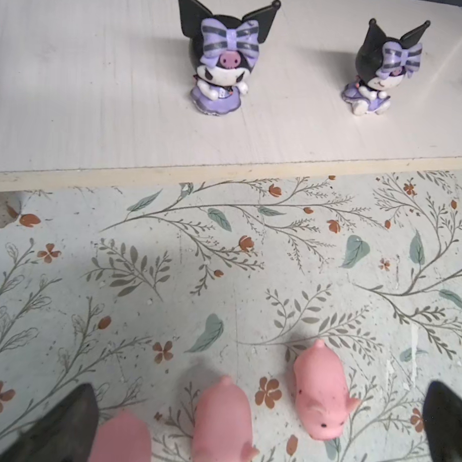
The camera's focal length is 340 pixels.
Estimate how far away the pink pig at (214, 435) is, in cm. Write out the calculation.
Physical span ≈ 3.1 cm
Opposite edges: (192, 440), (252, 428)
Span in pixels = sqrt((252 - 192)^2 + (440 - 428)^2) = 61 px
Distance from the camera = focal length * physical span / span in pixels = 340 * 3.1 / 61 = 17.3 cm
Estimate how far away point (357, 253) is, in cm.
27.3
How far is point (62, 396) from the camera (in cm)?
18.2
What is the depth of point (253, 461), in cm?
19.0
